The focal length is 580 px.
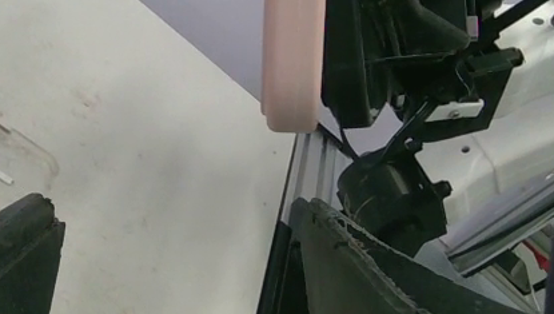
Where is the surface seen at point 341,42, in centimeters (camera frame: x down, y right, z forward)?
(-2.8, 1.5, 14.5)

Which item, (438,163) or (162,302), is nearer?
(162,302)

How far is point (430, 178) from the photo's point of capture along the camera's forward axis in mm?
474

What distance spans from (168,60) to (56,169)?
0.273 m

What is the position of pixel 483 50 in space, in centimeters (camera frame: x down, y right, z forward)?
(-6.4, 12.2, 36.3)

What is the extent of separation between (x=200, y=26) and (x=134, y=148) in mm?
320

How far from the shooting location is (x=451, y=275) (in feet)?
2.605

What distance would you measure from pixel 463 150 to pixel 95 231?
0.293 metres

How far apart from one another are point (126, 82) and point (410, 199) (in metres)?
0.293

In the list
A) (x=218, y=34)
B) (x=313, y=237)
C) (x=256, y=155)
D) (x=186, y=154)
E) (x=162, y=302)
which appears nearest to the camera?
(x=313, y=237)

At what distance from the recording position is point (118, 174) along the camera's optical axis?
1.528 feet

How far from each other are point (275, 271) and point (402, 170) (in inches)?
5.74

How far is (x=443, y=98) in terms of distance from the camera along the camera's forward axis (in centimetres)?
35.1

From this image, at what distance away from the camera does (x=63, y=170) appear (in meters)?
0.422

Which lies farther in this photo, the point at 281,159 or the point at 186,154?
the point at 281,159

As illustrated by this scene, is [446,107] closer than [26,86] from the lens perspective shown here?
Yes

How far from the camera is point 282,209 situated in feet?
2.033

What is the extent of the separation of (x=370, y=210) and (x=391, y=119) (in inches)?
14.42

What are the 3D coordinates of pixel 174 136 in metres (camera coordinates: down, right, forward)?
(-0.020, -0.102, 0.562)

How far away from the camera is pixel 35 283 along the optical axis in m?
0.122

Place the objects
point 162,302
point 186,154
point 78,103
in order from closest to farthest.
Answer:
point 162,302 → point 78,103 → point 186,154

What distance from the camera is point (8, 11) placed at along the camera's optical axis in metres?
0.504

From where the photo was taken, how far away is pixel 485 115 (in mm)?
378
